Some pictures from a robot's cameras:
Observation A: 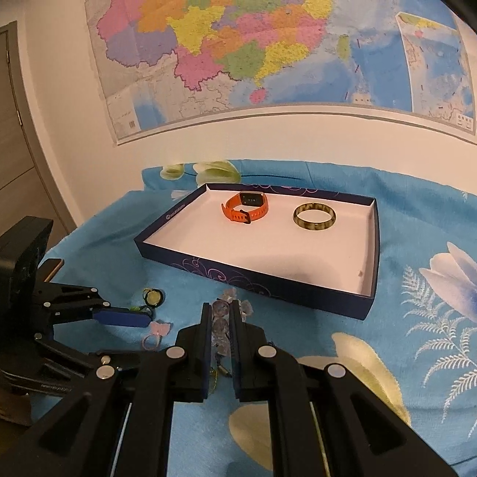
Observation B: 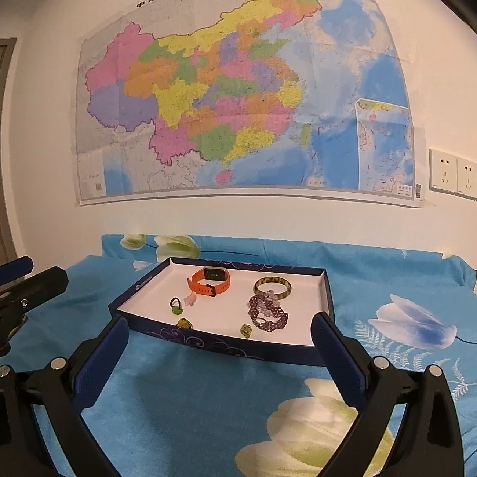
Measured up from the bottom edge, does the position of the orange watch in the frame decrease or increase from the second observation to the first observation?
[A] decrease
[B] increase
B
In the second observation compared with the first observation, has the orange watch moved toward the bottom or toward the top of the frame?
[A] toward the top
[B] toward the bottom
B
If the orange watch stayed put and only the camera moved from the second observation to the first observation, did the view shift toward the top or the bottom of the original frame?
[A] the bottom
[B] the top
A
